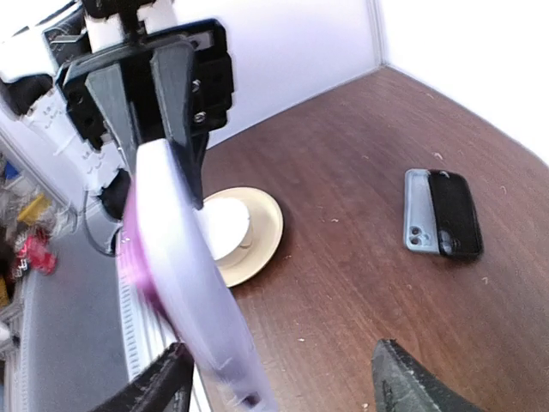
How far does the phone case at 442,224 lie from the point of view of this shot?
around 37.2 centimeters
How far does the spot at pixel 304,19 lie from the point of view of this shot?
around 62.2 centimeters
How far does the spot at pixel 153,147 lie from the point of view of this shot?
around 9.9 centimeters
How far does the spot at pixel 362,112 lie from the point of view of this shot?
around 62.7 centimeters
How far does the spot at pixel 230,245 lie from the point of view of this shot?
around 40.0 centimeters
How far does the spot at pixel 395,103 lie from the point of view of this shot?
around 61.6 centimeters
